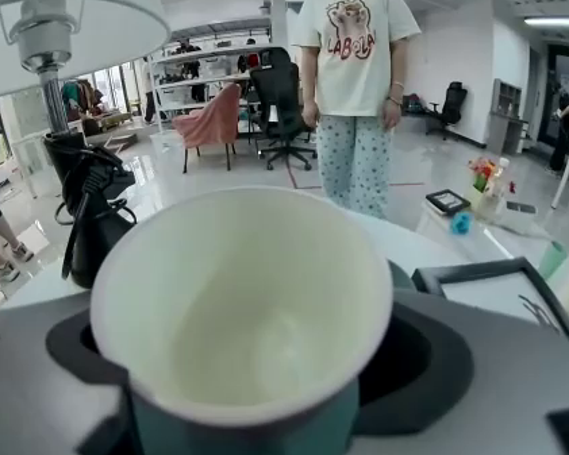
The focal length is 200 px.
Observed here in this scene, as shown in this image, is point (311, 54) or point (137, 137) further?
point (137, 137)

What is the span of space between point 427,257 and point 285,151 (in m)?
2.154

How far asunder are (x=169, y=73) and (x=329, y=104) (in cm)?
327.4

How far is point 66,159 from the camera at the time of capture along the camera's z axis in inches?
3.94

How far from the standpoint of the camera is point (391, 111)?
2.346ft

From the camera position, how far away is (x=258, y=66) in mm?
1489

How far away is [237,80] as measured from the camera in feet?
8.409

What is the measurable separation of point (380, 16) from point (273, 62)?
114.4 cm

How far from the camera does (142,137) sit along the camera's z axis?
3.241 meters

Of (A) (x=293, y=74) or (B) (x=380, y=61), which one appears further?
(A) (x=293, y=74)

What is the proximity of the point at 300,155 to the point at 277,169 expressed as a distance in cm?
27.7

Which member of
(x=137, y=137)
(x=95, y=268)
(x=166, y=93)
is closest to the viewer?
(x=95, y=268)

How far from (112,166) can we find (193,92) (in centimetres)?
388.7

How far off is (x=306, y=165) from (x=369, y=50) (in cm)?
138.8

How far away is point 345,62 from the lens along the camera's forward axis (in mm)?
667

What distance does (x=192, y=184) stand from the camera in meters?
1.834

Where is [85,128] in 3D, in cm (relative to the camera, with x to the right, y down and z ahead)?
(-444.0, -205.2, 286.9)

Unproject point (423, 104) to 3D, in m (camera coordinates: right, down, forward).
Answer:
(3.362, -2.608, 3.849)

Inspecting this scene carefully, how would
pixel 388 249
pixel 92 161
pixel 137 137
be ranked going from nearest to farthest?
1. pixel 92 161
2. pixel 388 249
3. pixel 137 137

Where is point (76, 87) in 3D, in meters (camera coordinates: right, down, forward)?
(-4.934, -3.189, 2.527)

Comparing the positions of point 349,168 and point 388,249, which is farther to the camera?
point 349,168

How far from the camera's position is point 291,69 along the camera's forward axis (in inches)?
56.69

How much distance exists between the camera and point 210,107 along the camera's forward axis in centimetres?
161.8
